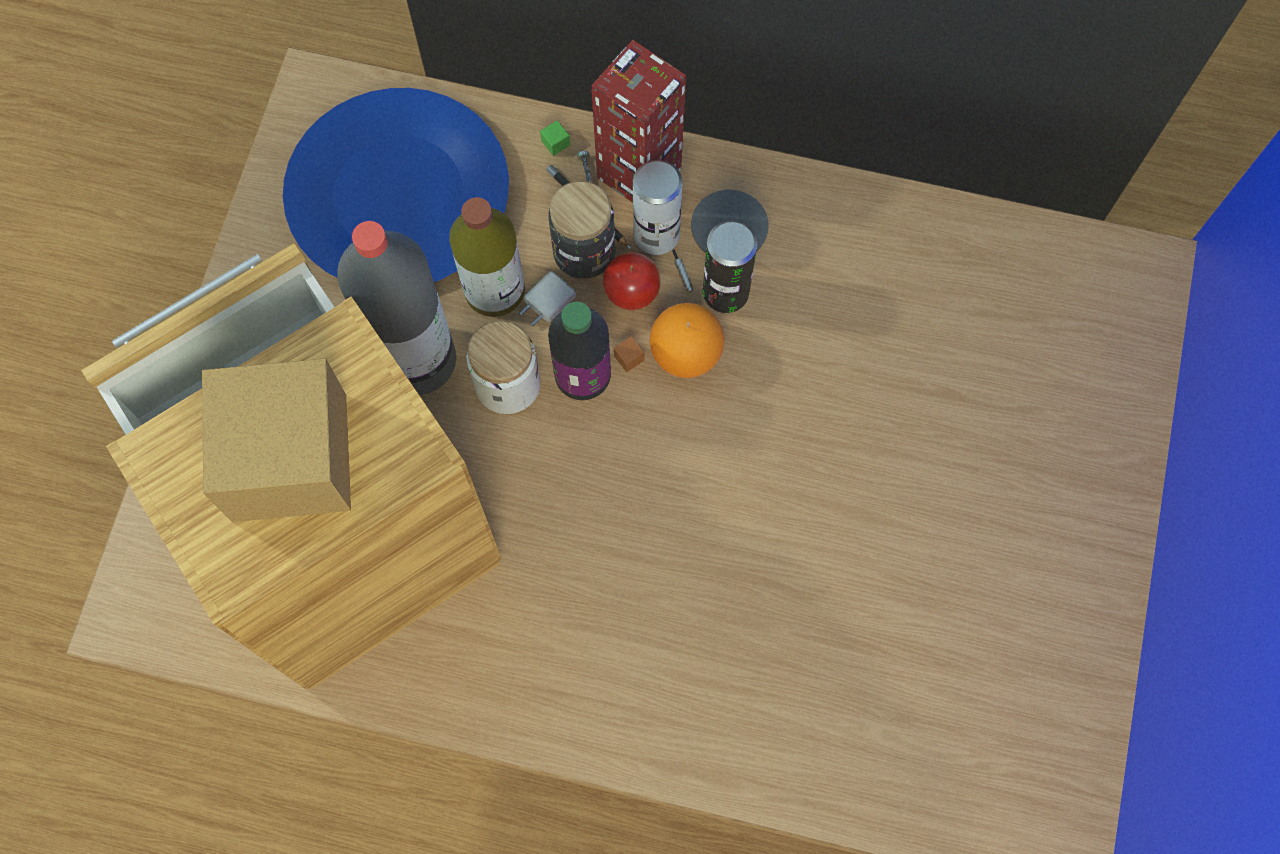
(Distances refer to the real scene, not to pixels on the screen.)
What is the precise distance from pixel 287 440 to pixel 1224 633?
0.827 metres

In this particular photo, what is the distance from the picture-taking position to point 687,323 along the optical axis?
158.6 centimetres

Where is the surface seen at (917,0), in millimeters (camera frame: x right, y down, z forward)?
(366, -563, 1963)

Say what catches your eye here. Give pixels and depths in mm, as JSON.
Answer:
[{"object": "bottle", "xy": [487, 259], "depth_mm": 1549}, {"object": "block", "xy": [555, 138], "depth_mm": 1726}]

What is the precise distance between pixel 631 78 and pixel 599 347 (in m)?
0.282

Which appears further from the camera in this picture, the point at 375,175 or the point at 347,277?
the point at 375,175

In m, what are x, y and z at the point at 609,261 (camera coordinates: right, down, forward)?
(-0.034, -0.187, 1.683)

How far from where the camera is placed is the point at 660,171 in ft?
5.216

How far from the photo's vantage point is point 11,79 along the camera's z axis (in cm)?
252.2

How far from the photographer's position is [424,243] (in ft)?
5.599

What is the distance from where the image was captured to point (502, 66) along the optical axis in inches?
93.41

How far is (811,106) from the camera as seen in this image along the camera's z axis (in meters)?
2.265

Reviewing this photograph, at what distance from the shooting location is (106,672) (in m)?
2.200

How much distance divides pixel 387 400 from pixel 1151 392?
2.847 ft

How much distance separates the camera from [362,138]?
1747 mm

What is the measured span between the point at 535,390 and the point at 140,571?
46.3cm

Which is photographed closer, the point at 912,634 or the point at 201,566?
the point at 201,566

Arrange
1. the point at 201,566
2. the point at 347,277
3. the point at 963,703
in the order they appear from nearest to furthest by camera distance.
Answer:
the point at 201,566 → the point at 347,277 → the point at 963,703
